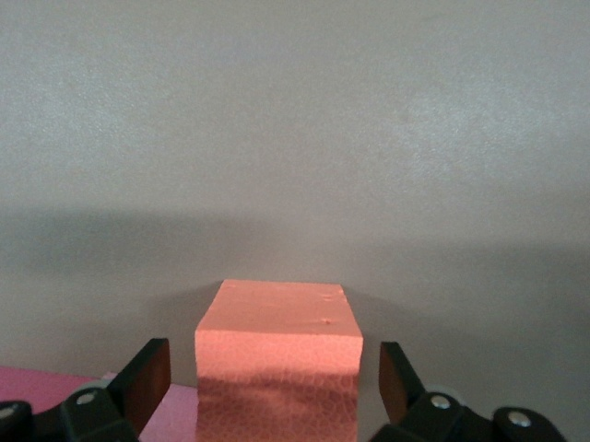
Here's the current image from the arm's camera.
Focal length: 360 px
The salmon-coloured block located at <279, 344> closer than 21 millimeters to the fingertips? nope
